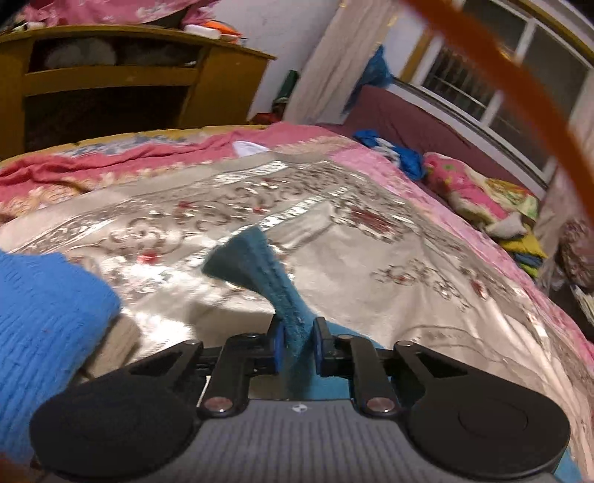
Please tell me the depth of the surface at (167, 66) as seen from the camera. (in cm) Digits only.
66.0

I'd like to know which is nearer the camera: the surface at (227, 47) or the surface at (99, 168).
surface at (99, 168)

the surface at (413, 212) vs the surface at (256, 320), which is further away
surface at (413, 212)

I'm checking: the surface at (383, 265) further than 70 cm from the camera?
nope

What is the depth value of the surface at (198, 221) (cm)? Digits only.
29.6

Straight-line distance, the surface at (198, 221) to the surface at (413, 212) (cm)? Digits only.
53.0

